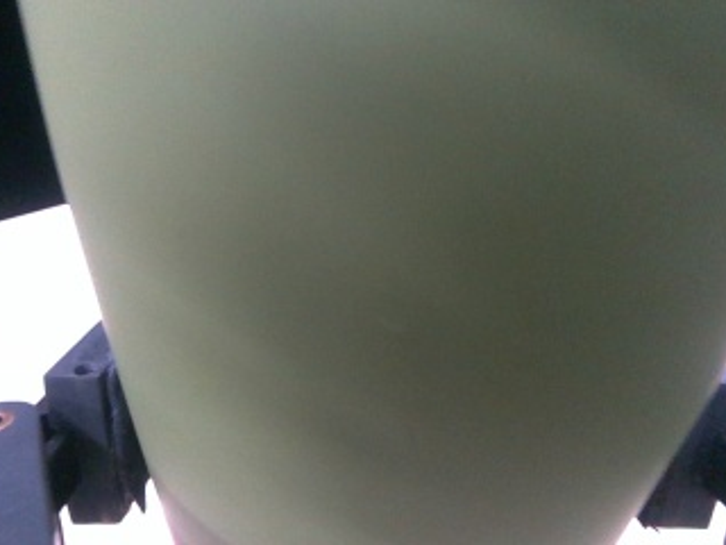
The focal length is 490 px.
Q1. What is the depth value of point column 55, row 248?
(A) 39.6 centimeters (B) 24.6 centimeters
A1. A

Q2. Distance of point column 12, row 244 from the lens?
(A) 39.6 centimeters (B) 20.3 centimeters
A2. A

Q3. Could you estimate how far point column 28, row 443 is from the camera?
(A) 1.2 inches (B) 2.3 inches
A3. B

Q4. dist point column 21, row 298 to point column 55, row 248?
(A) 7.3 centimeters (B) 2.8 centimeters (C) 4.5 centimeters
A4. A

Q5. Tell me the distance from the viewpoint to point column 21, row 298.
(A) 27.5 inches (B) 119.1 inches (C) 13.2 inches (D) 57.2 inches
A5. C

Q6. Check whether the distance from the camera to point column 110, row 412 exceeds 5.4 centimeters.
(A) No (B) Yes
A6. B

